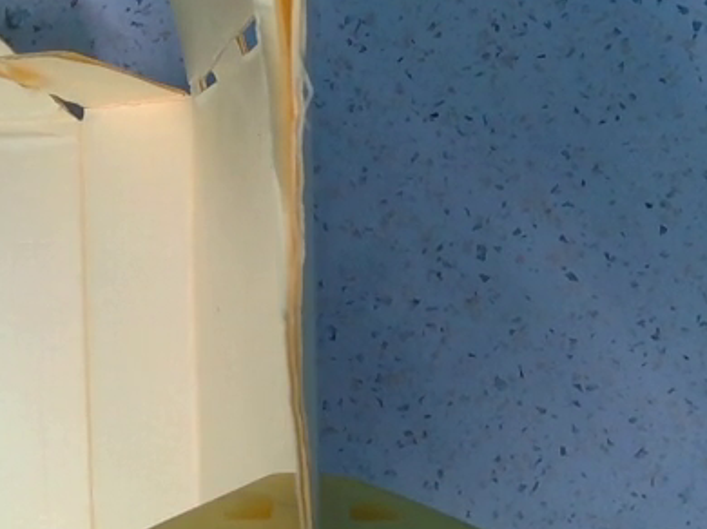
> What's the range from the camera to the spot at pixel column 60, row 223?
It's about 207 mm away.
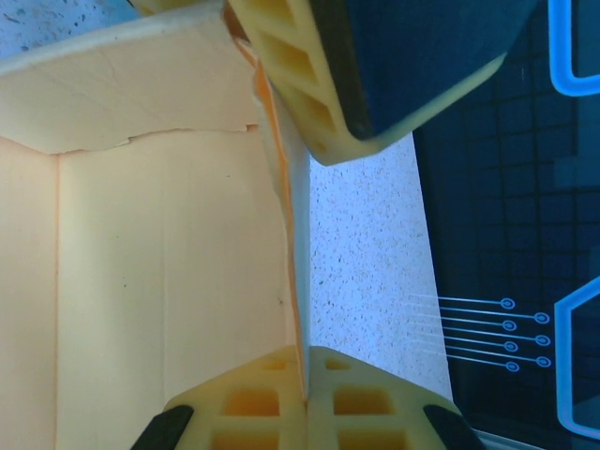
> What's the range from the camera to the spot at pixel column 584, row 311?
It's about 452 mm away.
